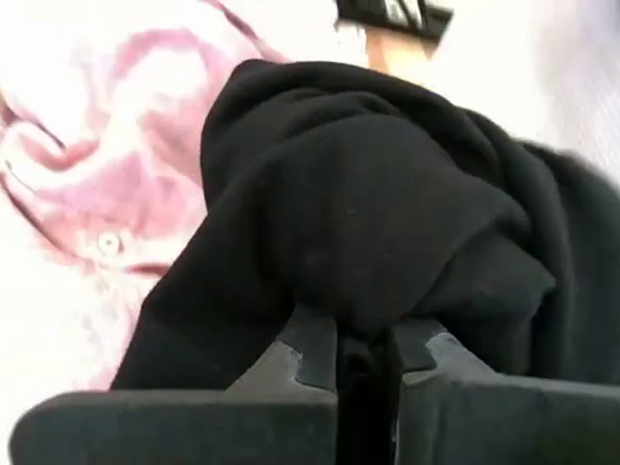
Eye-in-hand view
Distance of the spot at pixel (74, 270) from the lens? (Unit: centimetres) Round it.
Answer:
24 centimetres.
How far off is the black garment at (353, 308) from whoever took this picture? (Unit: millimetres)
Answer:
87 millimetres.
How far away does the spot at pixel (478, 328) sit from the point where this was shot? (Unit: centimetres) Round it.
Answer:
10 centimetres.
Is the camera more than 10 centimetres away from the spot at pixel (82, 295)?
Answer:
Yes.
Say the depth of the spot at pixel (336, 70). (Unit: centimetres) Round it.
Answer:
13 centimetres.
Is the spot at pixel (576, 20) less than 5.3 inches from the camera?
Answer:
No.
